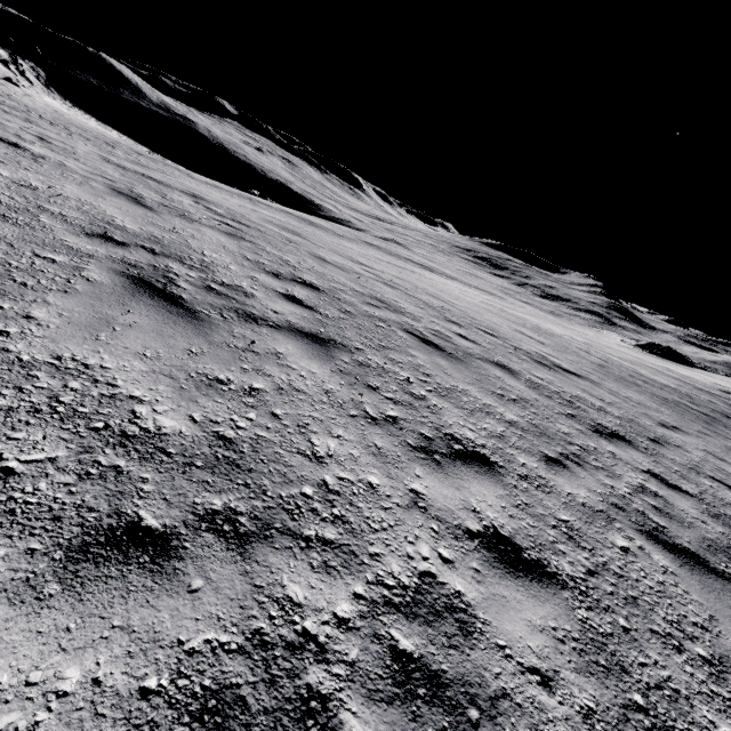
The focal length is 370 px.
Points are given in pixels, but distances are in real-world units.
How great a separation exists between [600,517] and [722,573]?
1.32 metres

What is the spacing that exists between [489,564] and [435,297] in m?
9.90

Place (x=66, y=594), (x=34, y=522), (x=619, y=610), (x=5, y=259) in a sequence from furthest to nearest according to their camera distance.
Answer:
(x=5, y=259) → (x=619, y=610) → (x=34, y=522) → (x=66, y=594)

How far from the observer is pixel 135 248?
14.6ft

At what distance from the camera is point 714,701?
85.3 inches

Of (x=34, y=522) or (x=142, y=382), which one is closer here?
(x=34, y=522)

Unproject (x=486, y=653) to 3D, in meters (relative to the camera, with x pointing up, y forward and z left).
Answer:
(-1.45, 1.84, -0.61)

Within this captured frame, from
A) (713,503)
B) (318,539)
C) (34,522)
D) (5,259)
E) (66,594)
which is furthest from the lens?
(713,503)

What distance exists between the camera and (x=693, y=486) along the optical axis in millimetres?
5465

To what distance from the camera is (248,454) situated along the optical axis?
2.34 meters

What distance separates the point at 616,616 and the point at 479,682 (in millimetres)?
1385

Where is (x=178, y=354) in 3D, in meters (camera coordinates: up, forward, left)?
(0.09, 2.97, 1.52)

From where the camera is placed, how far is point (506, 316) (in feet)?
51.3

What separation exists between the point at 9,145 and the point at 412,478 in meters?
8.71

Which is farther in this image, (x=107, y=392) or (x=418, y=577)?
(x=107, y=392)

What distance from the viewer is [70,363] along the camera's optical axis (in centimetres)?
238

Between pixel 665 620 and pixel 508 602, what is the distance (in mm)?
1410

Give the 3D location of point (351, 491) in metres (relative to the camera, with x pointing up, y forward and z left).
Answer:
(-0.84, 2.44, 0.10)

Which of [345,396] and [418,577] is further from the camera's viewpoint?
[345,396]

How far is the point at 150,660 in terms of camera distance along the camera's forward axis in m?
1.29

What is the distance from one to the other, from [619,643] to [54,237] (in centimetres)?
590

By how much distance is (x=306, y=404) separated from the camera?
3.12 m

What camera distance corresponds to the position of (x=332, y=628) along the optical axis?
1.64m
